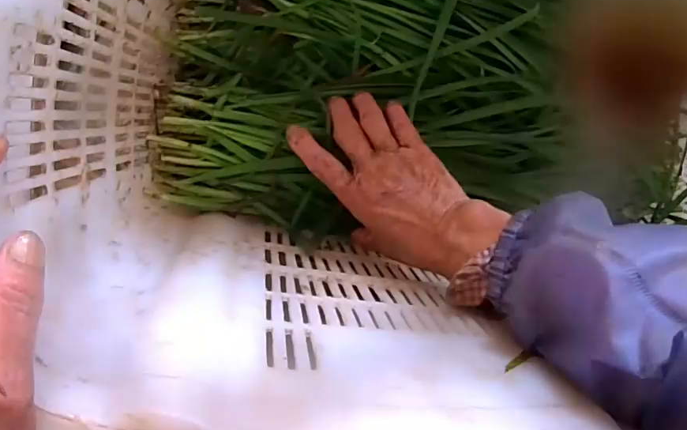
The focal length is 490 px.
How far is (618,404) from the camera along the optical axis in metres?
0.200

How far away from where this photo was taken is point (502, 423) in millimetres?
194

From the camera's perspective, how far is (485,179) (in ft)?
1.400

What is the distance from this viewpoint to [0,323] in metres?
0.122

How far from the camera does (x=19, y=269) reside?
0.131 metres

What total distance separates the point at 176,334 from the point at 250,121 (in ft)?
0.735

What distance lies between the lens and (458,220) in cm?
32.7

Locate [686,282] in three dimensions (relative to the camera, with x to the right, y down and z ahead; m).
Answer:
(0.171, 0.027, 0.193)

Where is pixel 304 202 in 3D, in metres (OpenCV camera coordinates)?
(-0.033, -0.011, 0.411)

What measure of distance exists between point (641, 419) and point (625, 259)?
7.7 centimetres

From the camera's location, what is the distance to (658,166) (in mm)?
499

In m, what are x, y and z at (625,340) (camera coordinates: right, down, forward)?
(0.131, 0.052, 0.189)

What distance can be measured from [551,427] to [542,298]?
0.068 metres

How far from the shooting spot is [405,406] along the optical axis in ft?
0.647

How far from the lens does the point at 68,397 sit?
0.153 m
